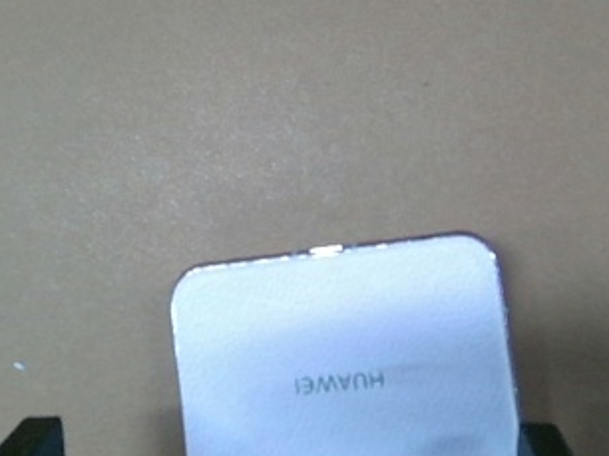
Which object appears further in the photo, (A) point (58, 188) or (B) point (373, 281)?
(A) point (58, 188)

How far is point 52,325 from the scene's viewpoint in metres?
0.20

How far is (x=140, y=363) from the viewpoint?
0.649ft

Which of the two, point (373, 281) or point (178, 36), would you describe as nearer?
point (373, 281)

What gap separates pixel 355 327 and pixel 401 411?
20 mm

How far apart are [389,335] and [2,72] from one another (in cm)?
12.4

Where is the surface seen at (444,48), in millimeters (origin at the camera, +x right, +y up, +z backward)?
(35, 45, -188)

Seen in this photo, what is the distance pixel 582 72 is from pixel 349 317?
0.08m

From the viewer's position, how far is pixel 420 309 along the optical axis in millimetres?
170

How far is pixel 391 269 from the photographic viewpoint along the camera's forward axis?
0.17 meters

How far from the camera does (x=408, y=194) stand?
18.9cm

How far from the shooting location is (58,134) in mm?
204

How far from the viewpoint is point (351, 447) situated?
0.17m

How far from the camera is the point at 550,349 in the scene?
182 millimetres

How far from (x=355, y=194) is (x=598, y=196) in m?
0.06

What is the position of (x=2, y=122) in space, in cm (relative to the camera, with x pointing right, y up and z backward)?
(-8.0, 2.8, -20.7)

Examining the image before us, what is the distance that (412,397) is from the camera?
0.17 m

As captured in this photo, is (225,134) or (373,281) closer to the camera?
(373,281)

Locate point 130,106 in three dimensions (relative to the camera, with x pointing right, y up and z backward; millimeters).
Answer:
(-45, 32, -201)

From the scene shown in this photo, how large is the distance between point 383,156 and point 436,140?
14 mm
